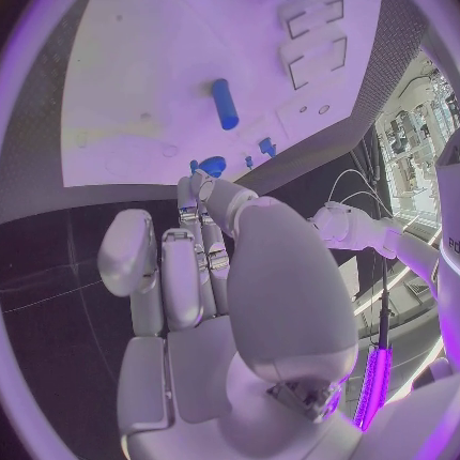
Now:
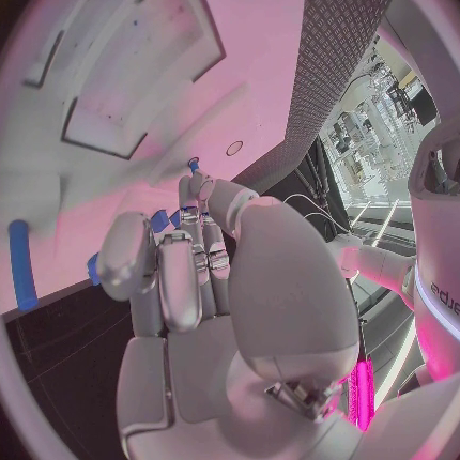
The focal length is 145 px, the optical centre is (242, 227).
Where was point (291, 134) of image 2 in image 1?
[355, 113]
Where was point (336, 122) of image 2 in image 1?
[394, 119]
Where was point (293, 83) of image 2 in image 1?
[362, 78]
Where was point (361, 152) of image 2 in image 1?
[416, 158]
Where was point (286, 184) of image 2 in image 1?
[341, 163]
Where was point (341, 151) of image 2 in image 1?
[397, 152]
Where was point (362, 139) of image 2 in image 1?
[418, 144]
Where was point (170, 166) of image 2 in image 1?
[292, 106]
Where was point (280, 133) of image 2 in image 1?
[348, 109]
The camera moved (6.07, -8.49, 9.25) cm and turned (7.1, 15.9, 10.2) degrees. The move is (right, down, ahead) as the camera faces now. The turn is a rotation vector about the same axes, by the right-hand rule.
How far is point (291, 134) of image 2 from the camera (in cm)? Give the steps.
Same point in image 1: (355, 113)
Lens distortion: too large to triangulate
Estimated depth: about 23.7 cm
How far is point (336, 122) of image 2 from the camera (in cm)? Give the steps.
Same point in image 1: (394, 119)
Lens distortion: too large to triangulate
Estimated depth: about 261.0 cm
